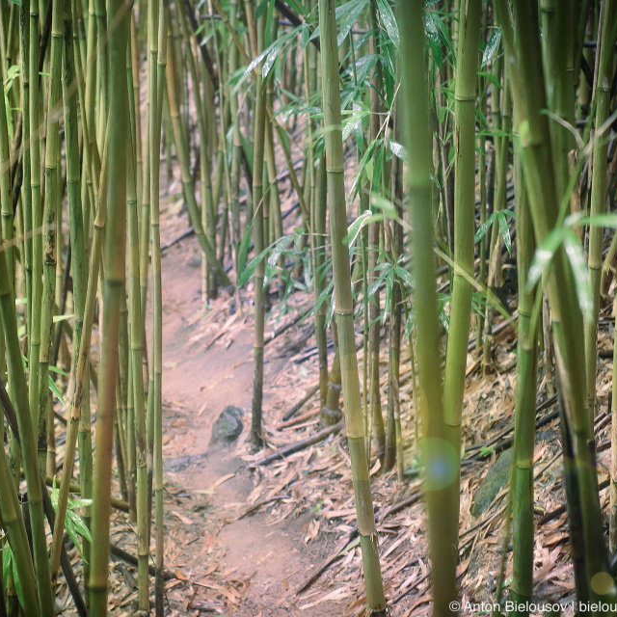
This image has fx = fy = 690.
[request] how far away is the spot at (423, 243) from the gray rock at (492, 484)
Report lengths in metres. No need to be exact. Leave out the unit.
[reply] 1.9
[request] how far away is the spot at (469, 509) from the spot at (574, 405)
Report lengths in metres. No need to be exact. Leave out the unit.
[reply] 1.6
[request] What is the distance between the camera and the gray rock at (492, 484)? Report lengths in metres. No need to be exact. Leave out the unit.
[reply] 2.9
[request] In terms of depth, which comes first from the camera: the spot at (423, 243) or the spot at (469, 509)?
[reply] spot at (423, 243)
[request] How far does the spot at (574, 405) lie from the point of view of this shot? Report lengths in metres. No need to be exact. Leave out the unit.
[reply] 1.5
